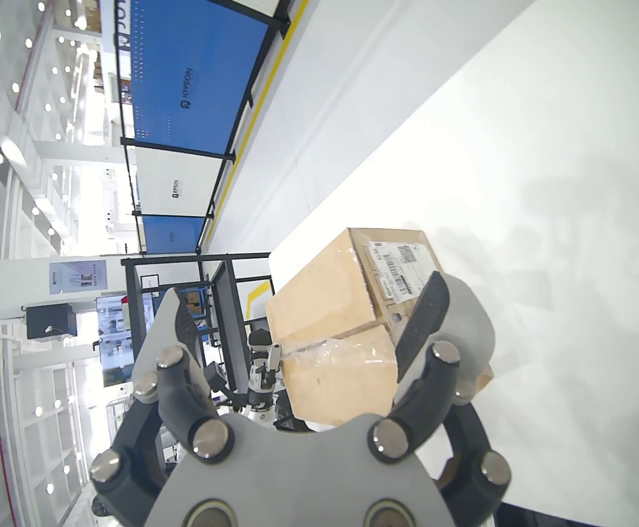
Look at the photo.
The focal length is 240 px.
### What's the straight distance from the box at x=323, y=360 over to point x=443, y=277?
0.307 metres

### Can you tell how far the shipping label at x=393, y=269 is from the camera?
0.310 metres

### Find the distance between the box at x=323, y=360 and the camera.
0.365 metres

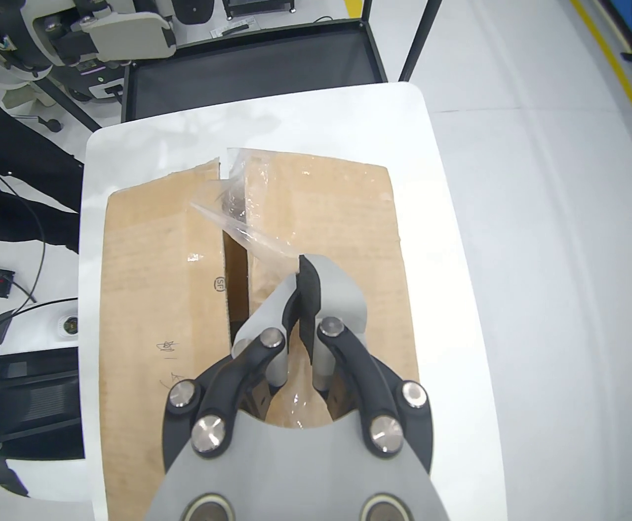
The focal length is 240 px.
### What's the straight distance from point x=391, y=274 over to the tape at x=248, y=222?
0.108 metres

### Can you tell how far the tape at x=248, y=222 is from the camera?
0.156 metres

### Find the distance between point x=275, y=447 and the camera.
0.055 metres

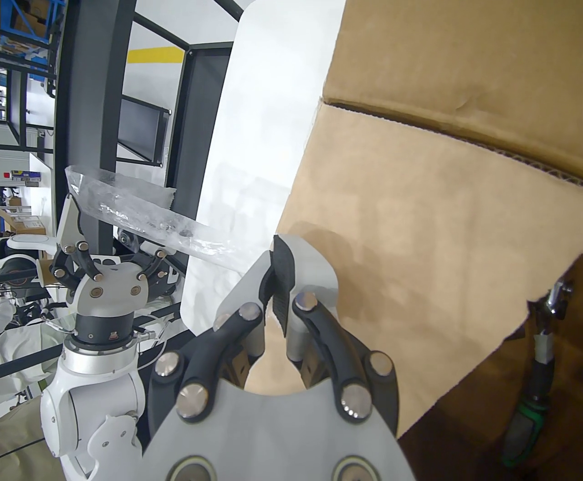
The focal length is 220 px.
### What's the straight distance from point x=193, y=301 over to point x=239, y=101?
0.380 metres

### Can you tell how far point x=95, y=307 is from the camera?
0.220 metres

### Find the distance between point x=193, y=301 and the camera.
0.455 metres

